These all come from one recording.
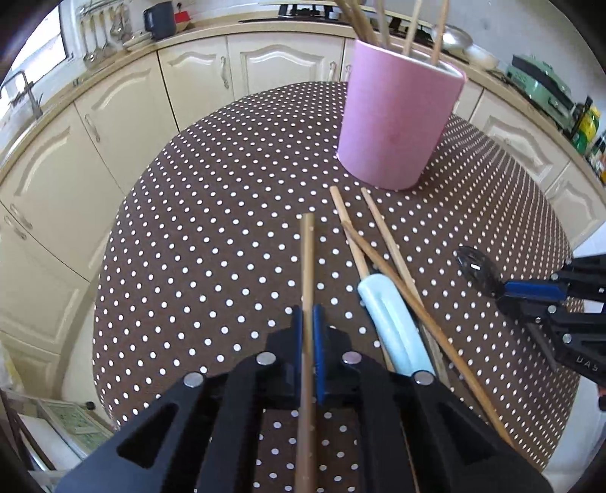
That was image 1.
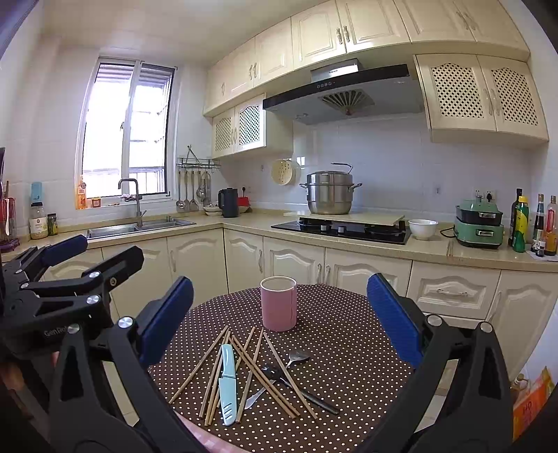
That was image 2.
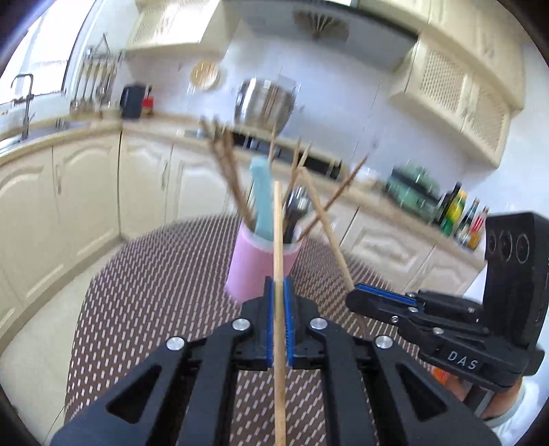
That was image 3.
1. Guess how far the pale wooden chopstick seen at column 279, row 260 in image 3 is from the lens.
Around 140 mm.
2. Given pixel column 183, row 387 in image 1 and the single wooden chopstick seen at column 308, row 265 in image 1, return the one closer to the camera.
Pixel column 183, row 387 in image 1.
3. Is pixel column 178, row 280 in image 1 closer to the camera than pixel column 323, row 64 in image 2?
Yes.
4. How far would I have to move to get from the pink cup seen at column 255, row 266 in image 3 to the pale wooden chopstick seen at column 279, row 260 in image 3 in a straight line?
Around 125 mm.
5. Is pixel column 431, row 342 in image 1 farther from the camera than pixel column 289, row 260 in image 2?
No.
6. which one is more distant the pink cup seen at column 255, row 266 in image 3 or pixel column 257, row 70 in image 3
Pixel column 257, row 70 in image 3.
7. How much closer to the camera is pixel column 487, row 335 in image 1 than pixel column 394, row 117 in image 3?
874 mm.
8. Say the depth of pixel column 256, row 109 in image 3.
Around 819 mm.
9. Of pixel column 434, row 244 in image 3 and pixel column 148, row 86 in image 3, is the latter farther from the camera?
Yes.
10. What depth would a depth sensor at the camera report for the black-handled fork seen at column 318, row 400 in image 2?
Around 245 mm.
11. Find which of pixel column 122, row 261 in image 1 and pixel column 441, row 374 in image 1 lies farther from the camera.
Pixel column 122, row 261 in image 1.
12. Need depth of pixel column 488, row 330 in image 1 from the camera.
Around 129 mm.
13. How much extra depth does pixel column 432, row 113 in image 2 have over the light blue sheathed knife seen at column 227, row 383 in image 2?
Around 513 mm.
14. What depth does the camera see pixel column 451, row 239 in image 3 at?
Around 786 mm.
